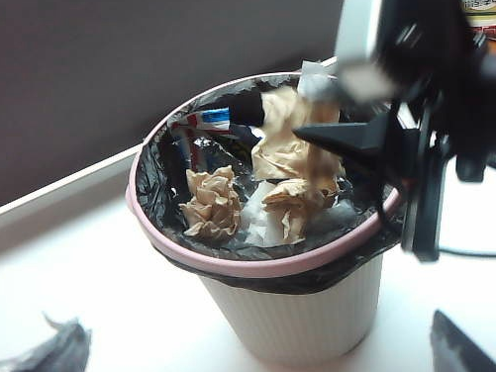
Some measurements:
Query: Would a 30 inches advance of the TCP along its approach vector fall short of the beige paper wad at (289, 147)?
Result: no
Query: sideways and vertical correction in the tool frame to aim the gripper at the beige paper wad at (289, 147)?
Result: It's 0.1 inches left and 4.0 inches down in the gripper's frame.
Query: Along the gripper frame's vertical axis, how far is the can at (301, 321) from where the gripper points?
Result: In the gripper's frame, the vertical correction needed to align with the can at (301, 321) is 10.4 inches down.
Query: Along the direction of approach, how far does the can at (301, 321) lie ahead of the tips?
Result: It's 9.1 inches.
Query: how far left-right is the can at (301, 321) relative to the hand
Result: Roughly 0.3 inches right.
